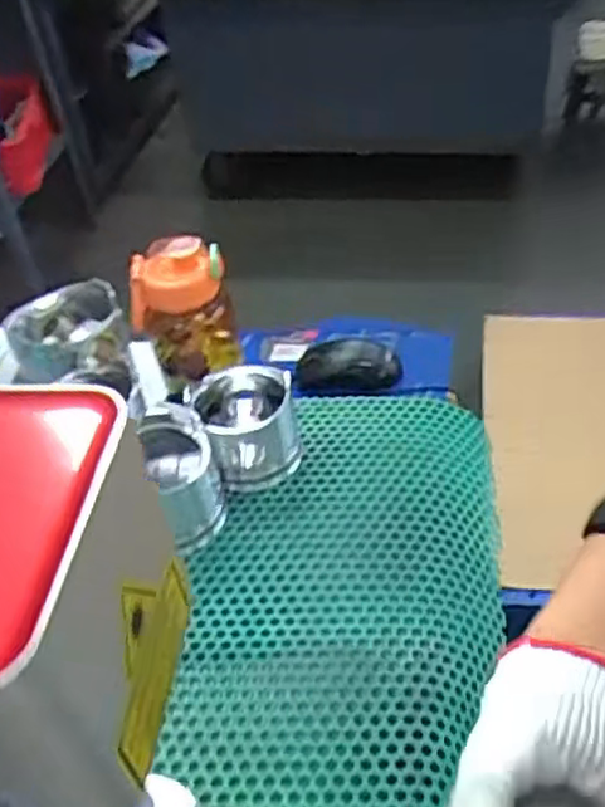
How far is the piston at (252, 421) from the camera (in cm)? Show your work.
Edge pixels: (225, 369), (277, 484)
Actual span ≈ 11.7 cm
Span in pixels = √((277 − 225)² + (484 − 369)²) = 126 px
Focal length ≈ 830 px
Depth = focal length × actual span ÷ span in pixels = 830 × 11.7 ÷ 126 = 77.1 cm
